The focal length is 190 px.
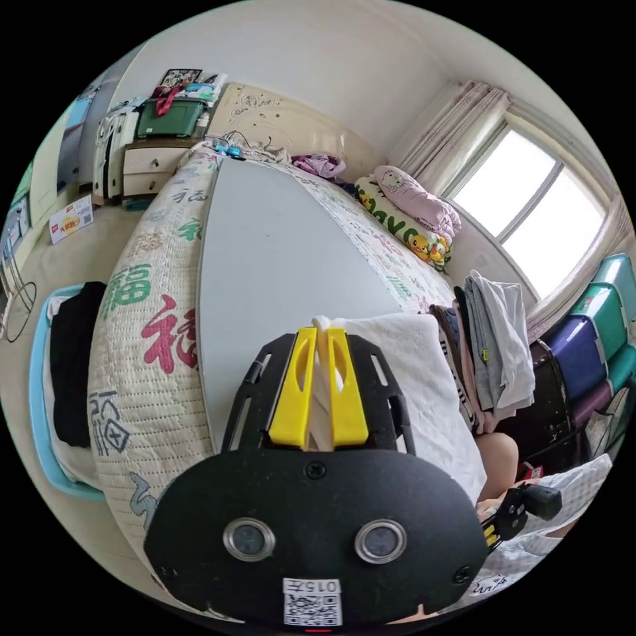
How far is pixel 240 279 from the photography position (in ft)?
0.90

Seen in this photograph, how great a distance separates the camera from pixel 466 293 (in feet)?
1.52

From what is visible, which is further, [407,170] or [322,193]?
[407,170]

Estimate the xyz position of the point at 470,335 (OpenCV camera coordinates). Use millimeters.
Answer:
(432, 36, 431)

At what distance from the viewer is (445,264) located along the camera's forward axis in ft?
4.79

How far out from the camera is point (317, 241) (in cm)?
47.4

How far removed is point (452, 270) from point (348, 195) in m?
1.16

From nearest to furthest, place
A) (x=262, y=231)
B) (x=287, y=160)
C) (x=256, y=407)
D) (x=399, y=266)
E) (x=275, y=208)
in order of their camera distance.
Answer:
(x=256, y=407) < (x=262, y=231) < (x=275, y=208) < (x=399, y=266) < (x=287, y=160)

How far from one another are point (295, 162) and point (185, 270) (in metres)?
1.69

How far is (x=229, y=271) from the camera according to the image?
271 millimetres

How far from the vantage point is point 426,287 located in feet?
2.50

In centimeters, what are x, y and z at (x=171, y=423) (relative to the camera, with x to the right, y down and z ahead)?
(-14.8, 9.9, 13.3)

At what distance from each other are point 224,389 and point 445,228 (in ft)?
5.05

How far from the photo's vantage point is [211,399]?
0.16 m

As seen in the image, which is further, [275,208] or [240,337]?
[275,208]

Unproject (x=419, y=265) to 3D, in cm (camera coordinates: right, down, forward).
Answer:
(57.1, -33.0, 95.9)

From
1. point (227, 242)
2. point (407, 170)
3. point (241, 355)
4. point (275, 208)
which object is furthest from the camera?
point (407, 170)

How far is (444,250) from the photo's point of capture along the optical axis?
118.2 centimetres

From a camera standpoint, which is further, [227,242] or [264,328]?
[227,242]

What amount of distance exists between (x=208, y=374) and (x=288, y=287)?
7.45 inches

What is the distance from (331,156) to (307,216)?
1541 millimetres

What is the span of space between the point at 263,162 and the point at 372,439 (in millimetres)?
1544

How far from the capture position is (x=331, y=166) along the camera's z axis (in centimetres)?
135.9
